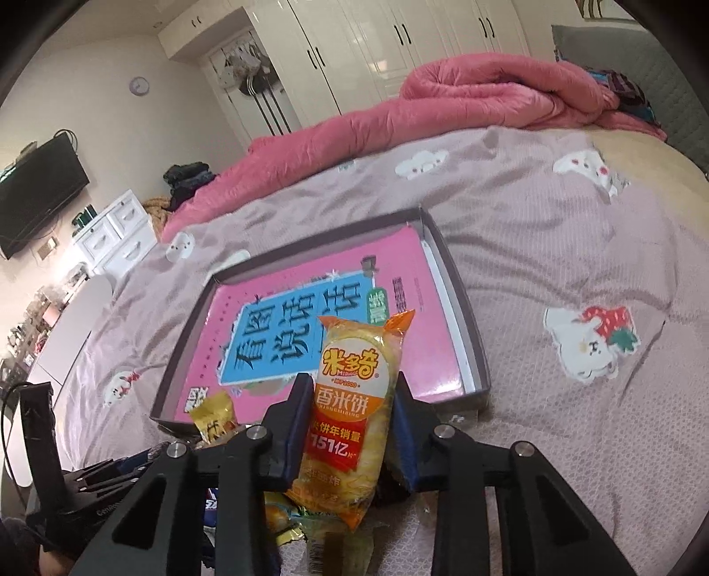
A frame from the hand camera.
Input: Measure the straight-line distance from the spot at pixel (418, 251) to the spot at pixel (138, 258). Measure in inches. Roughly is fine. Leave out the unit.
Output: 64
Input: Say how far the pink quilt at pixel (465, 102) is from the shallow grey box at pixel (469, 328). Measure in inches. Roughly is fine. Leave out the unit.
Output: 27
Input: need distance the orange rice cracker packet at pixel (354, 398) to the spot at pixel (282, 132)
Measure in inches. Roughly is fine. Leave out the unit.
Output: 138
Input: So how far away from us is the orange rice cracker packet at pixel (354, 398) in this picture (inches)? Roughly is fine. Leave out the unit.
Output: 4
Input: Distance, the spot at pixel (532, 249) to the spot at pixel (345, 394) (inches)? Roughly is fine. Leave out the unit.
Output: 9
Input: Which one is closer to the lens, the shallow grey box at pixel (469, 328) or the spot at pixel (506, 299), in this image?
Output: shallow grey box at pixel (469, 328)
Input: Is it the case that the pink quilt at pixel (465, 102) lies farther from the camera than the spot at pixel (264, 164)? Yes or no?
Output: No.
